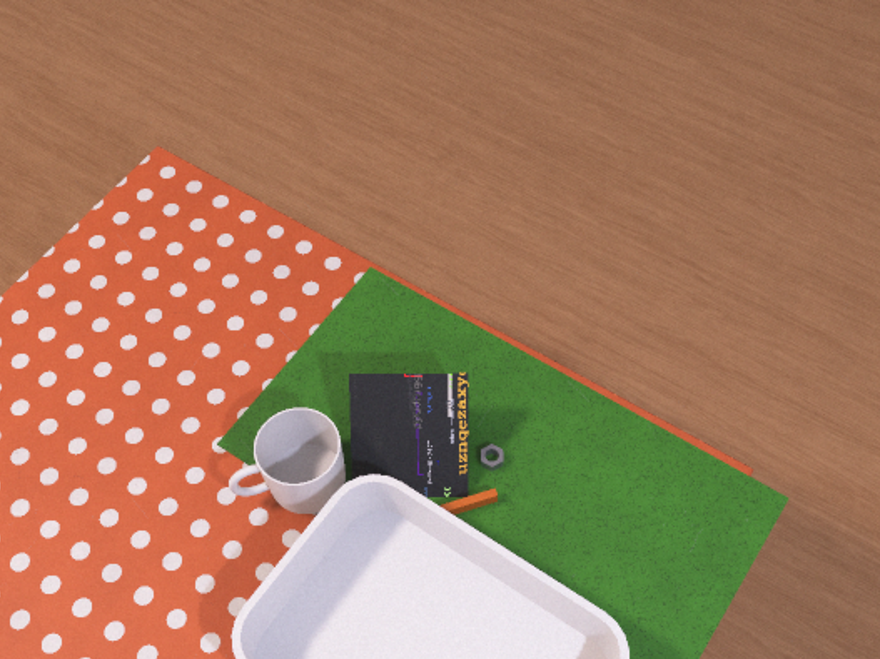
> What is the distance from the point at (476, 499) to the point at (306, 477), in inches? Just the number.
7.8
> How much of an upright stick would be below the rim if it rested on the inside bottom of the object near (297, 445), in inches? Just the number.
3.2
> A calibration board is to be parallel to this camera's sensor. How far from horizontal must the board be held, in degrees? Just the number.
33
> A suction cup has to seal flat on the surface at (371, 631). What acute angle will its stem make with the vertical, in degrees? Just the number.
0
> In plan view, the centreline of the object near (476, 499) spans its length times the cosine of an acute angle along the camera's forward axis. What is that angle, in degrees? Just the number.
74
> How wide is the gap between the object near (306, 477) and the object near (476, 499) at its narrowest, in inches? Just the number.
4.0
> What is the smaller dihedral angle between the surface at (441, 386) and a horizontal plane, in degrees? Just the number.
41
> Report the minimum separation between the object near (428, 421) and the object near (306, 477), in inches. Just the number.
0.3
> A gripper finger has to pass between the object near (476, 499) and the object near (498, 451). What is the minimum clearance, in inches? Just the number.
1.1
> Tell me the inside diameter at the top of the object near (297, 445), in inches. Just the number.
3.6
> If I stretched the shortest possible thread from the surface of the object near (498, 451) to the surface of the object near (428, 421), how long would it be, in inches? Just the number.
0.6
